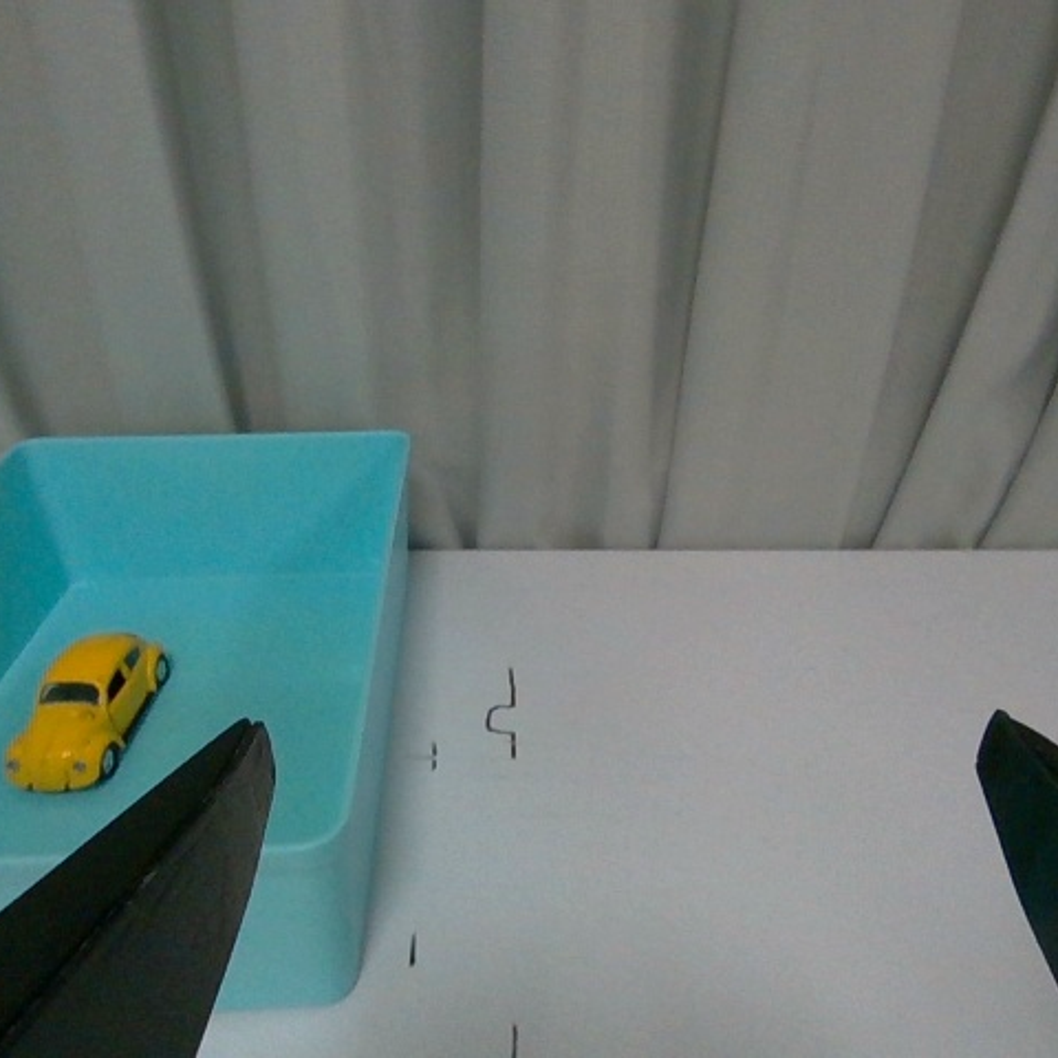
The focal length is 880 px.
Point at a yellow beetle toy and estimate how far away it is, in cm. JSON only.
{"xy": [89, 708], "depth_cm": 41.5}
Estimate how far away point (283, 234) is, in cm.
46.4
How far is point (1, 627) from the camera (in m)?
0.49
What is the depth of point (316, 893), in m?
0.28
